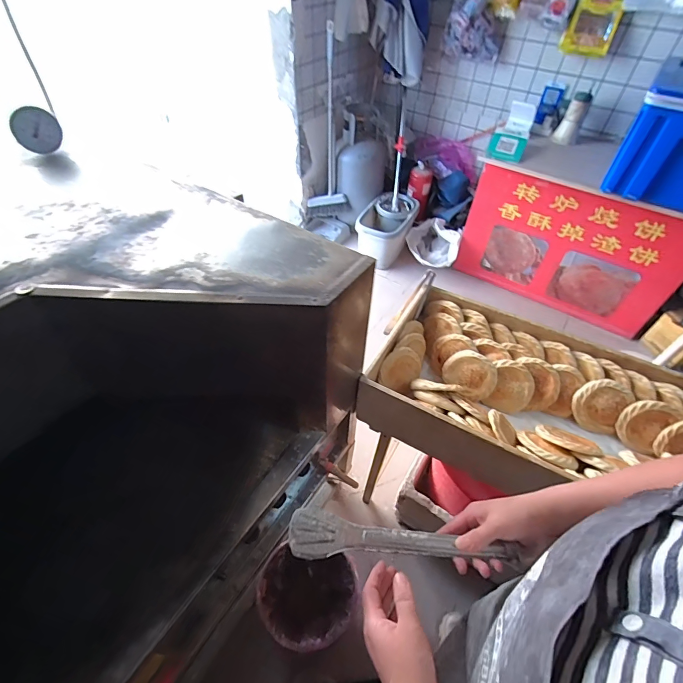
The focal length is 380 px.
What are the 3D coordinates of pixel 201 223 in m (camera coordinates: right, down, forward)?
(-0.260, -0.220, 0.699)

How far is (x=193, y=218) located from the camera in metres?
0.706

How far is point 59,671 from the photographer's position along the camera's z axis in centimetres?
53.4

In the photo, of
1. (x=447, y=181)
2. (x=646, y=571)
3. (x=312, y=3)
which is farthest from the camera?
(x=447, y=181)

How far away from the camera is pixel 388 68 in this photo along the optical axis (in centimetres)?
194.5

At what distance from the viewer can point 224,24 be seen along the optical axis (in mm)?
1684

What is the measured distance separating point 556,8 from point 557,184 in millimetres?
740

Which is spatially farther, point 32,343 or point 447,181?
point 447,181

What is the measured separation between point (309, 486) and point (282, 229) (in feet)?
2.186

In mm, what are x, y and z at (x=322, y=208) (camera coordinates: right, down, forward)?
(-118, -814, 2309)

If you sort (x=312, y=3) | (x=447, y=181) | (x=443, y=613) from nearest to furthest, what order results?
1. (x=443, y=613)
2. (x=312, y=3)
3. (x=447, y=181)

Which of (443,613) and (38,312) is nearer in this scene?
(38,312)

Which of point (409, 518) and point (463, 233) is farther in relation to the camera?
point (463, 233)

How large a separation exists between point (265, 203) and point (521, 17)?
5.049ft

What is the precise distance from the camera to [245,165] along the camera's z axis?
214.4 centimetres

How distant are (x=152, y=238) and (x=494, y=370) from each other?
822 mm

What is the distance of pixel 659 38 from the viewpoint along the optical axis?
1.601 m

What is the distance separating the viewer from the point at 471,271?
2135 millimetres

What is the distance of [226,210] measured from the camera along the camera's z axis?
0.735 meters

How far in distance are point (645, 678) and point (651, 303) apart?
80.98 inches

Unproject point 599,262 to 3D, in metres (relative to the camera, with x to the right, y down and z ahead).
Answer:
(1.220, -0.373, 1.778)

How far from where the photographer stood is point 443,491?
107.0 cm

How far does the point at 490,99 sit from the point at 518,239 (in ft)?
2.720
